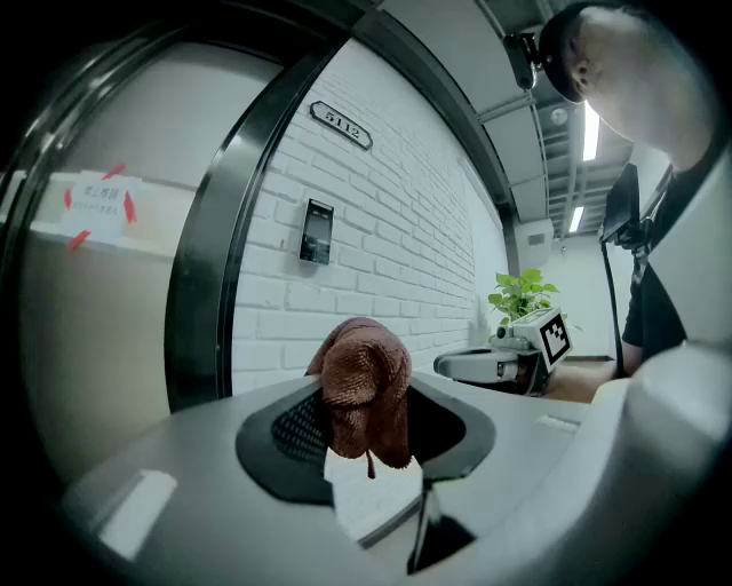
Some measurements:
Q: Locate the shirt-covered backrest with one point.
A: Not in view.
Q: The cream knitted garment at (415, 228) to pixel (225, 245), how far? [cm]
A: Not in view.
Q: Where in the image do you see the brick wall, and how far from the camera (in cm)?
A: (388, 275), 56.4 cm
